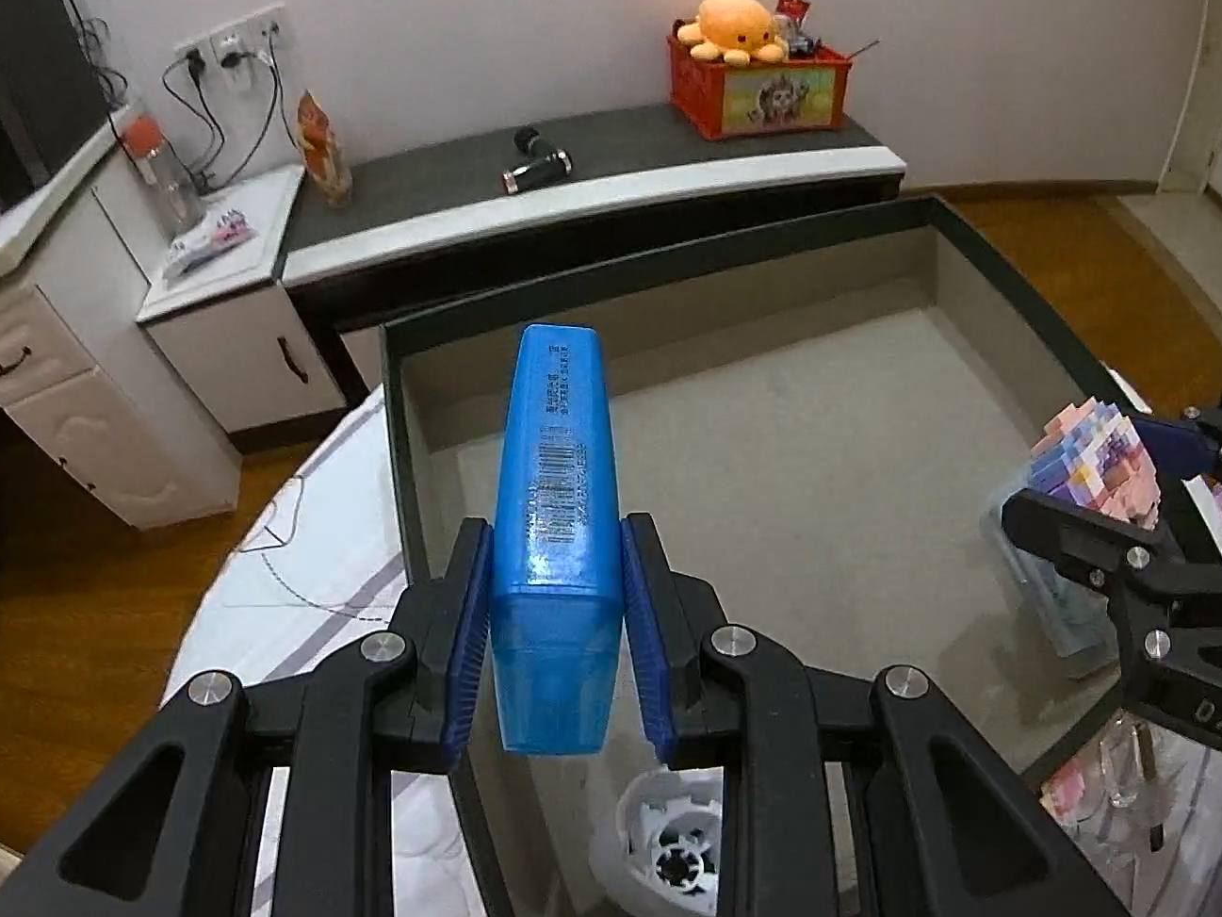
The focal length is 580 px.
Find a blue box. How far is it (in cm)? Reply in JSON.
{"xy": [560, 510], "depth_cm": 10.6}
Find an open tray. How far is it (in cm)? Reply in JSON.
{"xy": [414, 519], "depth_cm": 17.3}
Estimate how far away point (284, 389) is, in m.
1.039
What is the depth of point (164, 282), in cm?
87.8
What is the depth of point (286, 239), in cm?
92.4
